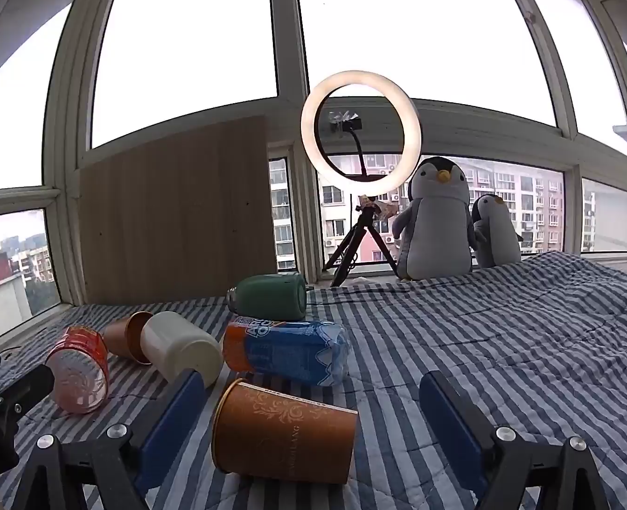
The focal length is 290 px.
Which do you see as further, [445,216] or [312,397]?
[445,216]

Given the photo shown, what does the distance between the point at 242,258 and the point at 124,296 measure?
338 millimetres

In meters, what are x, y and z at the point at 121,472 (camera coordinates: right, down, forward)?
(-0.046, 0.050, 0.042)

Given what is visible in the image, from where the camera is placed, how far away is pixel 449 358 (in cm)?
28.9

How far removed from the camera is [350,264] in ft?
1.915

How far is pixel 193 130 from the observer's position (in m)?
0.589

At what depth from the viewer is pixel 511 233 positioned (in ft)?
1.968

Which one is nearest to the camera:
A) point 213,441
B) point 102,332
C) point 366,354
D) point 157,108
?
point 213,441

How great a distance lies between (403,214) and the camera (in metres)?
0.633

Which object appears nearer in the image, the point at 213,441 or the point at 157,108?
the point at 213,441

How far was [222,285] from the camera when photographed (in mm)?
606

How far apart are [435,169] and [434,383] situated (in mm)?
597

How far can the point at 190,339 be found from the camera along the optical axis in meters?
0.262

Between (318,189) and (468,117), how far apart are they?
443 millimetres

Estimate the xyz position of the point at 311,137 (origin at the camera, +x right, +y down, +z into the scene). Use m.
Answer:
(-0.004, -0.250, 0.575)

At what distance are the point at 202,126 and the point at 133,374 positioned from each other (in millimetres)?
540

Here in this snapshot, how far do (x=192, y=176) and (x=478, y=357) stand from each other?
0.632 m

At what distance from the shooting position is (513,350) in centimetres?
27.3

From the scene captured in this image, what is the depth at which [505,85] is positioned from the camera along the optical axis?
0.640 metres

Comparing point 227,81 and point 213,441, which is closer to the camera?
point 213,441

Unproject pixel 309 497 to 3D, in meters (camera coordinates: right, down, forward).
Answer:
(-0.002, 0.155, 0.138)

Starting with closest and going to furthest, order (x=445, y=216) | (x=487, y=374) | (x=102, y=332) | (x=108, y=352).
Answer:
(x=487, y=374)
(x=108, y=352)
(x=102, y=332)
(x=445, y=216)

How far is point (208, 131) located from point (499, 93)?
83.4 cm
